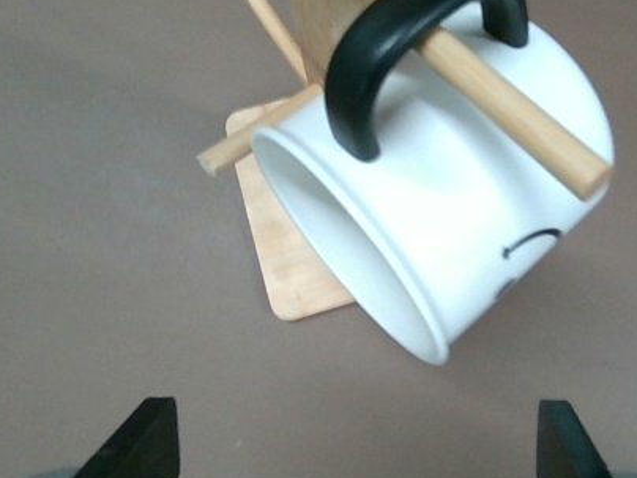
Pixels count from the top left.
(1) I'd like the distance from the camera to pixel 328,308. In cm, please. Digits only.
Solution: 44.4
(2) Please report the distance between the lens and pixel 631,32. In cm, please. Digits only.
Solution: 45.8
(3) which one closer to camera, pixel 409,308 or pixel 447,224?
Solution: pixel 447,224
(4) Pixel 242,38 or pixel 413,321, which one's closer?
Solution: pixel 413,321
